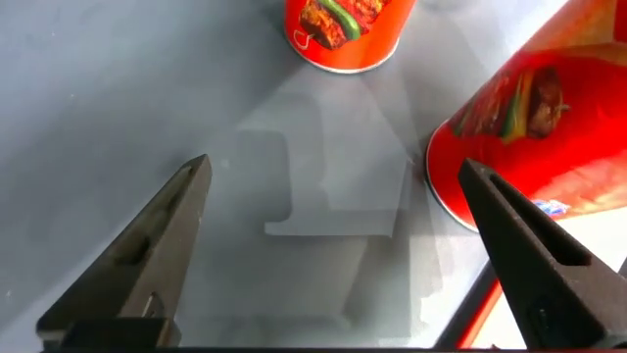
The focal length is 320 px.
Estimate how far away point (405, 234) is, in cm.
14.9
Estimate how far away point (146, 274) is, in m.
0.074
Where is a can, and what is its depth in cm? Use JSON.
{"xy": [343, 32], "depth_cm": 15.1}
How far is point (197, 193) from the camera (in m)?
0.110
